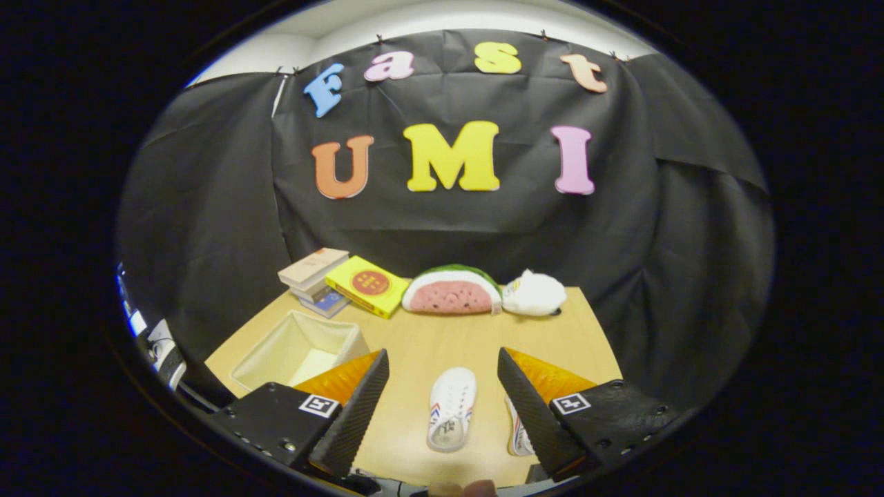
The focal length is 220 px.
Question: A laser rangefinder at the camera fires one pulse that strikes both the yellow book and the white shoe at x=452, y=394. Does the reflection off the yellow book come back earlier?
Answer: no

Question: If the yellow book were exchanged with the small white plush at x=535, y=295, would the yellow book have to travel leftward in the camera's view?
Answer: no

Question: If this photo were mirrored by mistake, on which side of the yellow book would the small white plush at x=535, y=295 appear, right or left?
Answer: left

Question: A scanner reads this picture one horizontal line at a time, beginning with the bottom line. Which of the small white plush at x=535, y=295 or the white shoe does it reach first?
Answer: the white shoe

